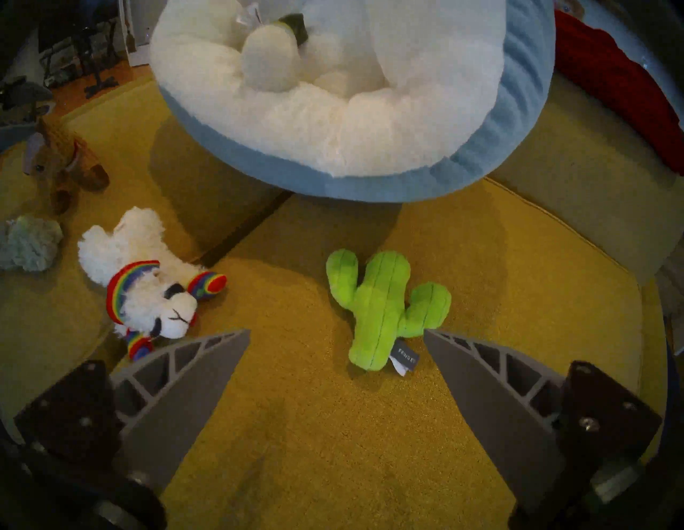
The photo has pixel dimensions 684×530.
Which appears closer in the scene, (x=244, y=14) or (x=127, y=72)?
(x=244, y=14)

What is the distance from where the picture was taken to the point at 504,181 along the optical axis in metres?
0.400

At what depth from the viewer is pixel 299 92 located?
0.208 metres

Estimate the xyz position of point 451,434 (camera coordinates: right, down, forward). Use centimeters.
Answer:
(8.8, 13.3, 18.3)

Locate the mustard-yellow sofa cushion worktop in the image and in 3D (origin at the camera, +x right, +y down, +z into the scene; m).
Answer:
[332, 425], at (-0.003, 0.119, 0.180)

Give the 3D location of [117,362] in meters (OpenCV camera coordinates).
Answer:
(-0.227, 0.103, 0.232)

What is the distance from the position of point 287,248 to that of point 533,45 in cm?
25.2

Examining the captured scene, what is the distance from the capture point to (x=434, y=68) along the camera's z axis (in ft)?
0.447

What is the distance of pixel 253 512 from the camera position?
0.467 feet

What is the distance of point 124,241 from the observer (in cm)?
21.1

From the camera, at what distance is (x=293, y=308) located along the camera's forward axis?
22.9cm

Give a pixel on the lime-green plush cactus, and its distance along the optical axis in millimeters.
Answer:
(383, 309), 199 millimeters

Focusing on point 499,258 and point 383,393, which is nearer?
point 383,393

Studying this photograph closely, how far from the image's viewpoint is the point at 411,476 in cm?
16.5

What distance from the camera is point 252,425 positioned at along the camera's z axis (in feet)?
0.574

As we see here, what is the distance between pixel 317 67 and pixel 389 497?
47.1cm

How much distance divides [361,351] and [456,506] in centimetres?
13.7

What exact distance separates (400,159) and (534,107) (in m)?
0.090

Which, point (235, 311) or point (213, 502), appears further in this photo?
point (235, 311)
